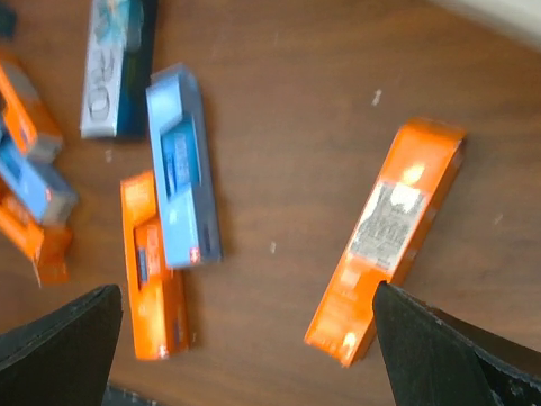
estimated depth of the lone orange box at pixel (387,241) - 0.29 meters.
point (61,176) vs point (380,292) farther - Point (61,176).
point (168,301) camera distance - 0.37 meters.
depth of point (495,27) - 0.31 meters.
